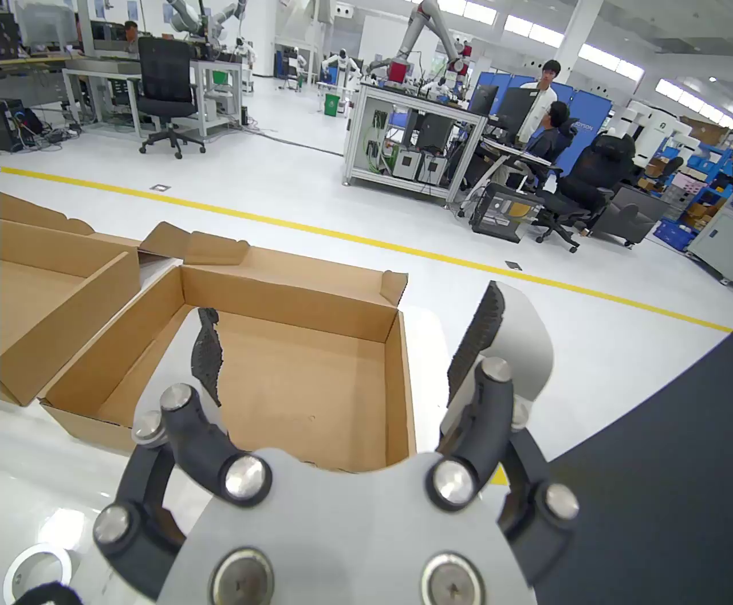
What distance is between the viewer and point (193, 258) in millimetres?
383

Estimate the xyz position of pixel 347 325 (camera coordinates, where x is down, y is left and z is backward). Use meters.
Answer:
(0.040, 0.011, -0.383)

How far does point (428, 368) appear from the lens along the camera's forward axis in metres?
0.36

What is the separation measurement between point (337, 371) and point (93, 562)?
255mm

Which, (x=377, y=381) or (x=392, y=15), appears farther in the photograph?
(x=392, y=15)

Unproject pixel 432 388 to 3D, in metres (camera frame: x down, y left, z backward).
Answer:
(0.114, -0.097, -0.341)

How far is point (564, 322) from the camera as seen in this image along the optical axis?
170.7 centimetres

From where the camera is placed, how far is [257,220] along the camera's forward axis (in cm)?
194.3

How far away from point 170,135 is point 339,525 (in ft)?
11.79

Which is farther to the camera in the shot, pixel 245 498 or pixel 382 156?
pixel 382 156

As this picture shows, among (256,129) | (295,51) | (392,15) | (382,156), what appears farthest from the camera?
(295,51)

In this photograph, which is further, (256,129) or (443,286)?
(256,129)

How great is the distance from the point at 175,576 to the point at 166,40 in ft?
11.77

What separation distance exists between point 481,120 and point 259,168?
2.08m

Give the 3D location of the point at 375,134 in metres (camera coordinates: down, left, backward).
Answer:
(-1.623, -0.210, -2.698)

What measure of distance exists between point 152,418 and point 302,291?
0.30 meters

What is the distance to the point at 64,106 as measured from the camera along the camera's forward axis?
2.89m

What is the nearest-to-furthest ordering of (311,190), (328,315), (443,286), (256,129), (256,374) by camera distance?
(256,374) → (328,315) → (443,286) → (311,190) → (256,129)

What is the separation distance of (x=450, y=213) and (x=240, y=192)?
1.87 metres

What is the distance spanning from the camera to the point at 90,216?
5.515 ft

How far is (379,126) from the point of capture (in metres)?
2.65

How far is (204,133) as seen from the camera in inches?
113.76

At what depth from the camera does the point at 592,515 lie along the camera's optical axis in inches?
22.15
